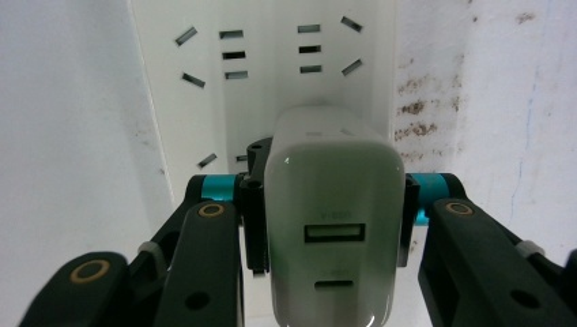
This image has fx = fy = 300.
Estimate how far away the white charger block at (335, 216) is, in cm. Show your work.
Physical size ≈ 3.1 cm
Edge pixels: (267, 216), (400, 216)
Apparent size = 400 − 267 = 133 px
Depth = focal length × physical size / apparent size = 300 × 3.1 / 133 = 7.0 cm
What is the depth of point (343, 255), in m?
0.07
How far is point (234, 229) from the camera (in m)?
0.07
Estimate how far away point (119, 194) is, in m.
0.14
